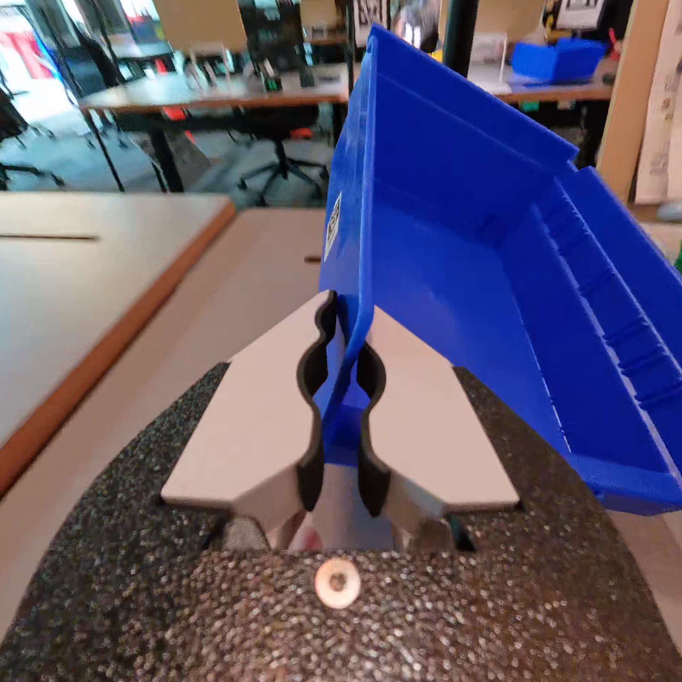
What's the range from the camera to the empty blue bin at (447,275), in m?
0.298 m.

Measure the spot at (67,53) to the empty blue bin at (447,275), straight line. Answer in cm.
roughly 445.2 cm

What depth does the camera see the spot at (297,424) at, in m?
About 0.079 m.

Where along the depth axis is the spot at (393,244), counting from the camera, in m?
Close to 0.290 m.

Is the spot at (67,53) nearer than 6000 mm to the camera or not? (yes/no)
Yes

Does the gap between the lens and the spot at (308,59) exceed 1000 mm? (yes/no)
Yes

